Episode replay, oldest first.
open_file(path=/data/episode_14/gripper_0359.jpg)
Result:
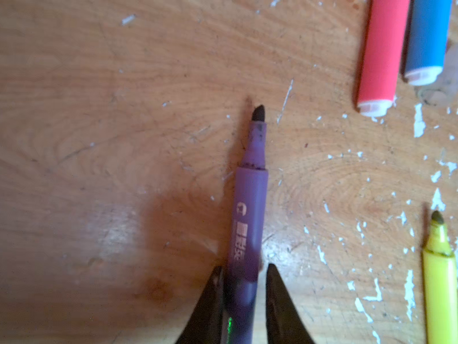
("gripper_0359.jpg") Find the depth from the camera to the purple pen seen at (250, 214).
approximately 84 mm
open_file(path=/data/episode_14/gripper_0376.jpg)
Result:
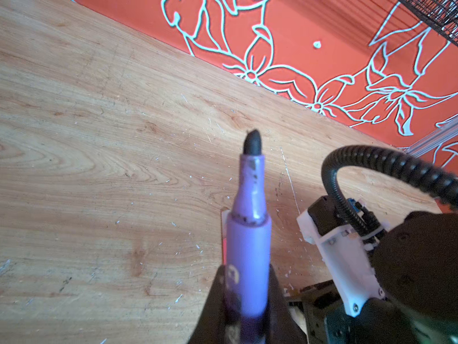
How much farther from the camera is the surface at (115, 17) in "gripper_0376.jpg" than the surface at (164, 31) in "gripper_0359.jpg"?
353 mm
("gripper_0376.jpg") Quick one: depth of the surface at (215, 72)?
approximately 463 mm
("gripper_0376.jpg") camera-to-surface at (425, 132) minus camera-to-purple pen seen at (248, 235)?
approximately 581 mm
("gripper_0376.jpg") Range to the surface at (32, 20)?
approximately 335 mm
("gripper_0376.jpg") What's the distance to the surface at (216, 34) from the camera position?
approximately 453 mm
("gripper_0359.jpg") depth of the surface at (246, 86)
approximately 90 mm
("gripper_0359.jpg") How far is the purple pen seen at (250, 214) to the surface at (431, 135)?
approximately 134 mm
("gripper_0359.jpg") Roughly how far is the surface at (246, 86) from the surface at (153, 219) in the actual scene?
approximately 71 mm
